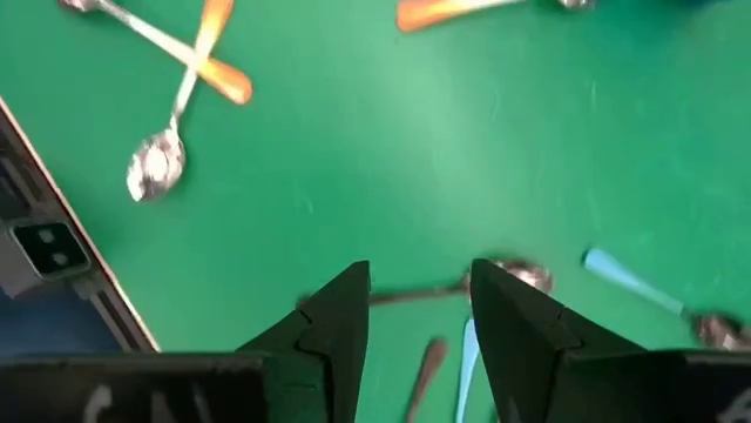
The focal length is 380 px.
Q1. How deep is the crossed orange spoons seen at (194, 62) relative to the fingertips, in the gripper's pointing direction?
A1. 0.215 metres

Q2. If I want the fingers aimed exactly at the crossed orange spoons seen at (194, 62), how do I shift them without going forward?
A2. 0.153 metres left and 0.061 metres up

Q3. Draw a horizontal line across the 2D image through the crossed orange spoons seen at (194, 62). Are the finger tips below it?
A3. yes

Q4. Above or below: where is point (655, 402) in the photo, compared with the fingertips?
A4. below

